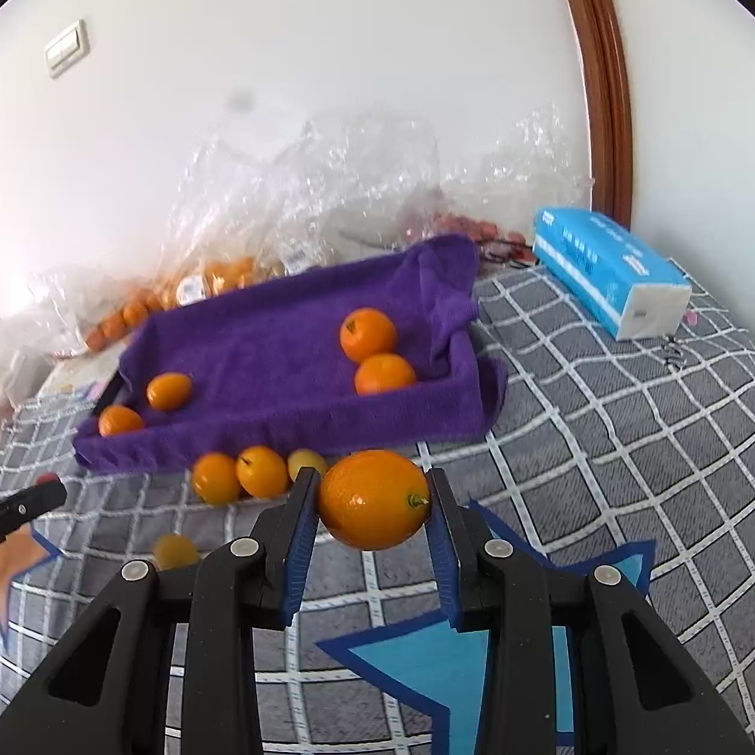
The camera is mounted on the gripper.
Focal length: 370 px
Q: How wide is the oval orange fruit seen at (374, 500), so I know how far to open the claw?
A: ~0.032 m
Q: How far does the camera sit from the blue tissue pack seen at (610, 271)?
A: ~0.231 m
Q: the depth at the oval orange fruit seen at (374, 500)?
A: ~0.097 m
